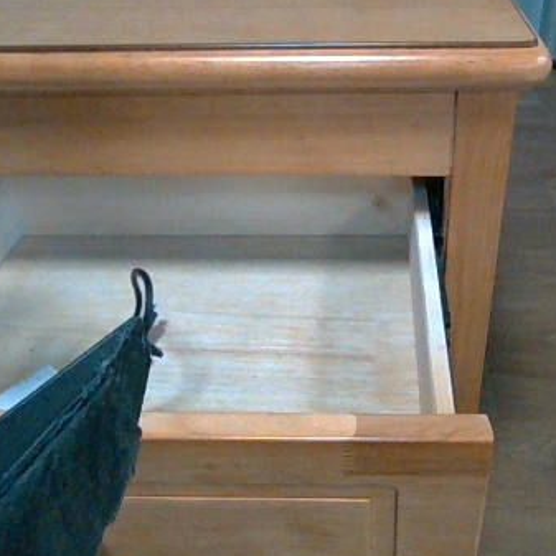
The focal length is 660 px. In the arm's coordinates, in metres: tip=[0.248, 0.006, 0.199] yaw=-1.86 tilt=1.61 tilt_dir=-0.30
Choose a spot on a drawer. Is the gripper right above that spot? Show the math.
Drawer: at (238, 428)
Where the gripper would land: below the picture
Error right in the picture ≈ -0.058 m
Error up in the picture ≈ 0.107 m
Picture right, in the arm's axes = (cos(yaw), sin(yaw)) = (cos(-1.86), sin(-1.86)) = (-0.285, -0.958)
Picture up, in the arm's axes = (-sin(yaw), cos(yaw)) = (0.958, -0.285)
Move = error right × picture right + error up × picture up = -0.058 × (-0.285, -0.958) + 0.107 × (0.958, -0.285) = (0.119, 0.025) m
Target = tip + move = (0.248, 0.006) + (0.119, 0.025) = (0.367, 0.031) m
Length of the move = √(0.119² + 0.025²) = 0.122 m
Lined up (within 0.02 m)? 0.122 ≥ 0.02, so no
